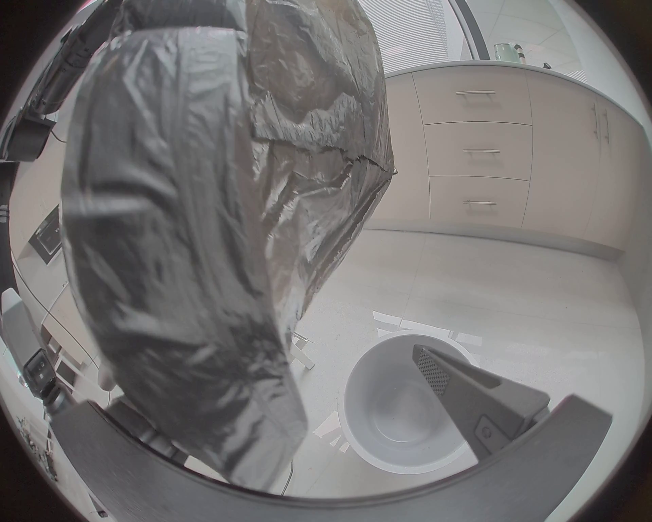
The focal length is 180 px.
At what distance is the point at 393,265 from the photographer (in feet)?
2.601

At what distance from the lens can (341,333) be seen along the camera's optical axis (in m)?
0.604

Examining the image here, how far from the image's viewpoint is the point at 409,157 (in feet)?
2.156

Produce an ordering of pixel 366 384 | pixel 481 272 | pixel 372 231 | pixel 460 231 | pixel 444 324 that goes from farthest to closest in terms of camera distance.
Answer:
pixel 372 231 → pixel 460 231 → pixel 481 272 → pixel 444 324 → pixel 366 384

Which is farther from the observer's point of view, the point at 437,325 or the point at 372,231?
the point at 372,231

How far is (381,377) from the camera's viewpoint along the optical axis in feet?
1.116

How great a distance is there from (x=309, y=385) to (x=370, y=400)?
0.213 metres

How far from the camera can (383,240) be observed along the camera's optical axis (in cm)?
96.8

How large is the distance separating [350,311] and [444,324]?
34.3cm

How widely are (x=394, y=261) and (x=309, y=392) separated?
649mm

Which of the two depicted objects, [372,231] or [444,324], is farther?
[372,231]

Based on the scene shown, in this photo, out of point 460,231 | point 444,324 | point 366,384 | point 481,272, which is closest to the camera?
point 366,384

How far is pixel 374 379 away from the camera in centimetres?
32.7

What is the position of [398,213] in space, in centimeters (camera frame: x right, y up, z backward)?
(38.0, 24.8, -87.0)

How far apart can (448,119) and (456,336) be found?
2.539 ft

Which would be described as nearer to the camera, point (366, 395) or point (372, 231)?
point (366, 395)

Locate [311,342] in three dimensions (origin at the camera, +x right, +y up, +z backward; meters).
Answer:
(-0.055, -0.297, -0.610)

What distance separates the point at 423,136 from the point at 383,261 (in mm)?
585

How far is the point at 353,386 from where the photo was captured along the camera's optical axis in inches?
10.56

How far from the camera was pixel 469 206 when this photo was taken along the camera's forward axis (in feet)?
2.072

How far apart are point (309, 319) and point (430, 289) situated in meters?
0.497

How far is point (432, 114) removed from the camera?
0.488 metres

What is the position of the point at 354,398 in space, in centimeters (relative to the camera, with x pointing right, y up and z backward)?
(5.2, -25.2, -27.0)
